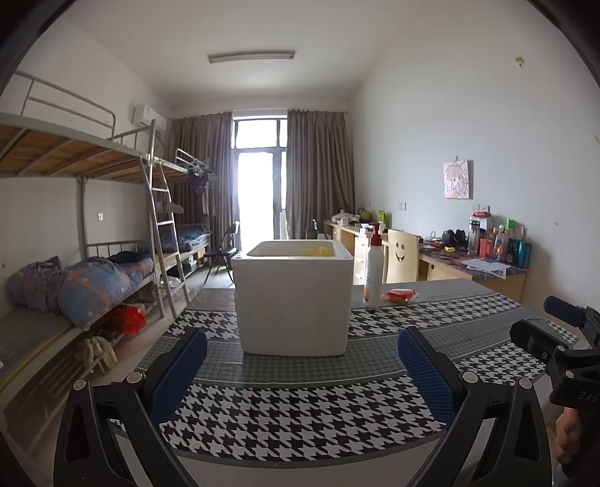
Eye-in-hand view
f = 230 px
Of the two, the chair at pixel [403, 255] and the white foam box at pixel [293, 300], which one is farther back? the chair
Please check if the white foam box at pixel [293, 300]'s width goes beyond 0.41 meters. no
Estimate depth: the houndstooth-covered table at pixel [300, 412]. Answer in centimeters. 23.1 centimeters
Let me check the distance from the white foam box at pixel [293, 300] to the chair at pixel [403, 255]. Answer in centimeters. 117.7 centimeters
